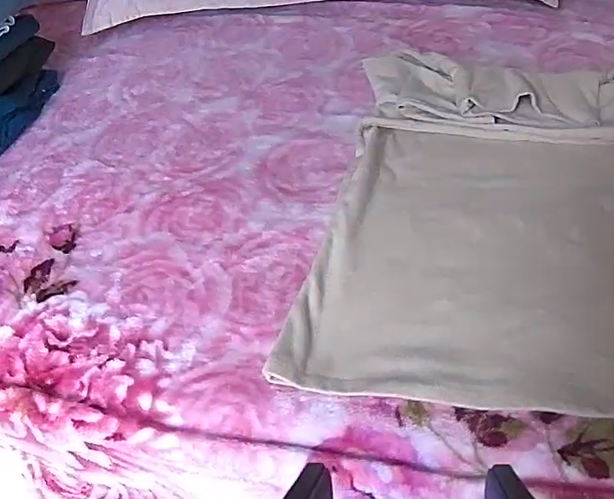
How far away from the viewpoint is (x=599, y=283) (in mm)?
510

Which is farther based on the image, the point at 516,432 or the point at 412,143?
the point at 412,143

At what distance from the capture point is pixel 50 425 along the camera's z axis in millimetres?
497

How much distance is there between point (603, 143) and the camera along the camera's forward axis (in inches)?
25.24

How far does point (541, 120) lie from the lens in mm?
681

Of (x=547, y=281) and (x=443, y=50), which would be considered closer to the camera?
(x=547, y=281)

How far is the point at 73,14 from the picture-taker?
1.094 meters

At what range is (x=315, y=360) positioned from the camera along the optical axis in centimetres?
50.0

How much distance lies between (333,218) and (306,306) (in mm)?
109

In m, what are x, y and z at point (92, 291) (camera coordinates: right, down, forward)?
(-0.212, 0.036, 0.600)

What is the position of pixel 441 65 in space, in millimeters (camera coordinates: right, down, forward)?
(165, -239, 777)

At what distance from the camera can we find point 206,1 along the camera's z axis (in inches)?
37.59

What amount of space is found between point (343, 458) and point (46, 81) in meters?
0.733

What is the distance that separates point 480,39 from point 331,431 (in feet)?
2.032

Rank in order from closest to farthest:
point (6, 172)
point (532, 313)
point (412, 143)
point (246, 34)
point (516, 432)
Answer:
point (516, 432)
point (532, 313)
point (412, 143)
point (6, 172)
point (246, 34)

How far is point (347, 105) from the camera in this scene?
2.497 ft

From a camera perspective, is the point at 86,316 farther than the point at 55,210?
No

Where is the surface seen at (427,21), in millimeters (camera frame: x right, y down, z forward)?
(166, -341, 887)

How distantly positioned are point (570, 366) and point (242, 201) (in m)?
0.366

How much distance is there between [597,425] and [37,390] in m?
0.471

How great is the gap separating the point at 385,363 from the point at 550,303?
151 mm

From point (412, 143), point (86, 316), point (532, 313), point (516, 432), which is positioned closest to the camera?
point (516, 432)

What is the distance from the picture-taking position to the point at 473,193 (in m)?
0.608
